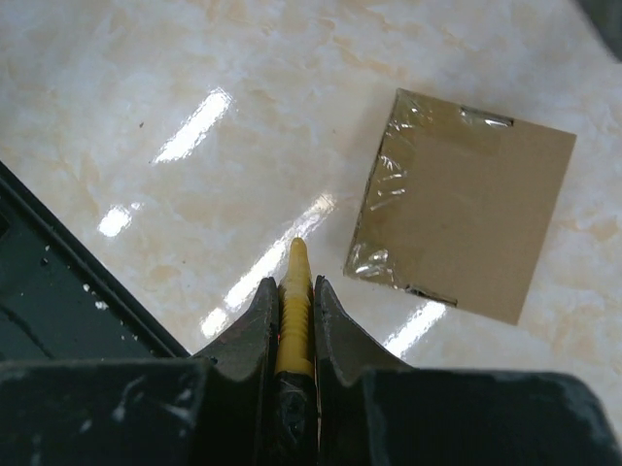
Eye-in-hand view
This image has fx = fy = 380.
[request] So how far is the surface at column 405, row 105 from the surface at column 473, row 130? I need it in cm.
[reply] 4.0cm
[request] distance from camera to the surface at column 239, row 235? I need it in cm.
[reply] 28.6cm
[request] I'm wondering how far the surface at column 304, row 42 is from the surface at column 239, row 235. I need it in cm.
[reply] 15.0cm
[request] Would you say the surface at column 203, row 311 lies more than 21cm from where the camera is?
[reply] Yes
